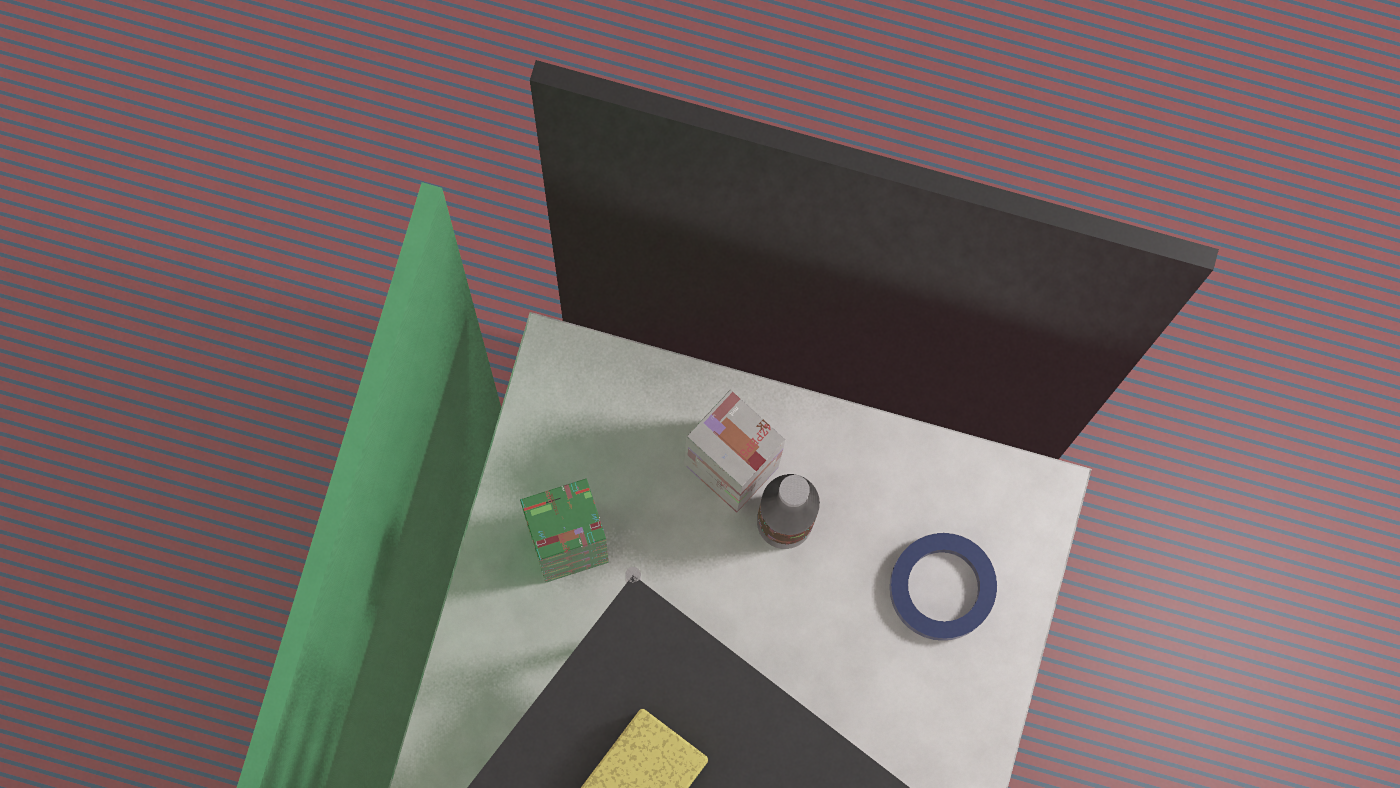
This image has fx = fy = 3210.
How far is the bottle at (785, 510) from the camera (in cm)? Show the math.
True size ≈ 5.8 cm
Opposite edges: (760, 504), (815, 518)
Apparent size = √((815 − 760)² + (518 − 504)²) = 57 px
Distance = focal length × true size / apparent size = 3210 × 5.8 / 57 = 326.6 cm
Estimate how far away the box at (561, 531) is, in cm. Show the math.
True size ≈ 7.1 cm
Opposite edges: (532, 541), (599, 519)
Apparent size = √((599 − 532)² + (541 − 519)²) = 71 px
Distance = focal length × true size / apparent size = 3210 × 7.1 / 71 = 321.0 cm
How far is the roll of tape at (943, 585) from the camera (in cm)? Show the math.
True size ≈ 11.3 cm
Opposite edges: (905, 624), (980, 549)
Apparent size = √((980 − 905)² + (624 − 549)²) = 106 px
Distance = focal length × true size / apparent size = 3210 × 11.3 / 106 = 342.2 cm
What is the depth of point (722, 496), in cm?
339.6
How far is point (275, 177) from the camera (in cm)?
434.2
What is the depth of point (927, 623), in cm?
337.4
